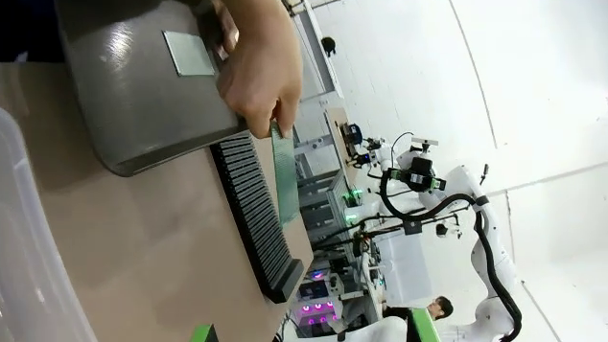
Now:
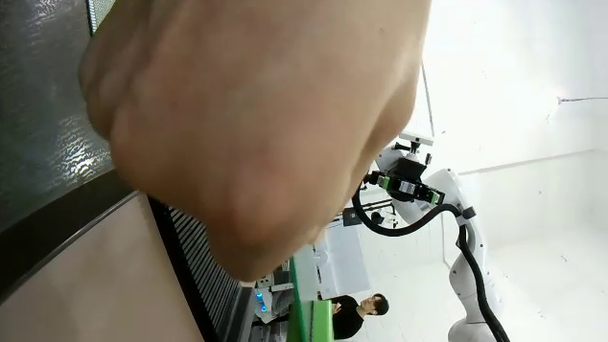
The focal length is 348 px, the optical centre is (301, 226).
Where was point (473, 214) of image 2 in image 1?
[486, 201]
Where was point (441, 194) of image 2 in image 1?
[442, 181]
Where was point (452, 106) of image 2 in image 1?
[511, 117]
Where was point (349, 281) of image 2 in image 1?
[413, 287]
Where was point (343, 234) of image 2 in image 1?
[406, 243]
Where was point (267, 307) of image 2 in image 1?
[337, 316]
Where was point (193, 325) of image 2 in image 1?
[250, 271]
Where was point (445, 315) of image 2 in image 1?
hidden
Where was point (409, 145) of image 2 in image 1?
[420, 146]
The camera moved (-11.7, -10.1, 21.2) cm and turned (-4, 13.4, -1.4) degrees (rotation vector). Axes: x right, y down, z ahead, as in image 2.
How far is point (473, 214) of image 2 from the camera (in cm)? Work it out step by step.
Same point in image 1: (486, 201)
Lens distortion: too large to triangulate
Depth ≈ 79.4 cm
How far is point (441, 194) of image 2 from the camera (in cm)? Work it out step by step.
Same point in image 1: (442, 181)
Lens distortion: too large to triangulate
Depth ≈ 63.7 cm
